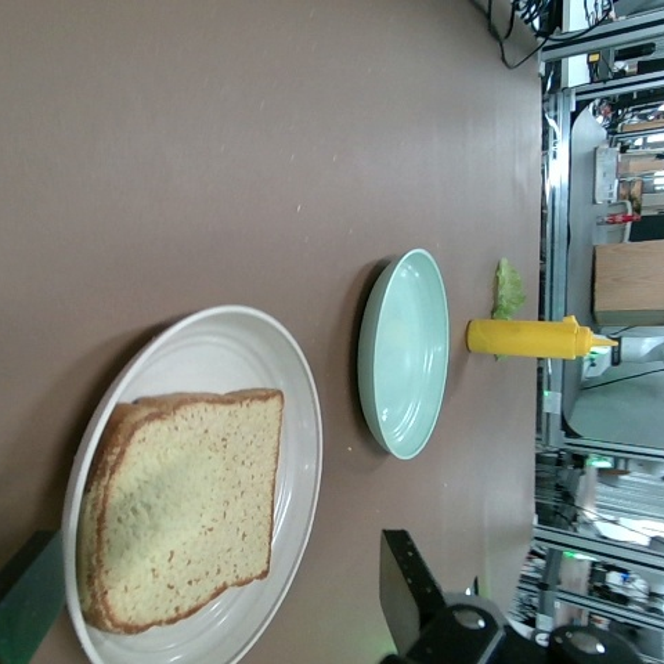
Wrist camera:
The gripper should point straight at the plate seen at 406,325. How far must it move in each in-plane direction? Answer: Right: 6.4 inches, then up: 1.6 inches.
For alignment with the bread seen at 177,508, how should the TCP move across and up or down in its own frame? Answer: Left: 1.1 inches, then down: 1.1 inches.
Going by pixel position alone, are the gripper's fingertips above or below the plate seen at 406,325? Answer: Below.
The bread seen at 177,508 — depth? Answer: 10.3 inches.
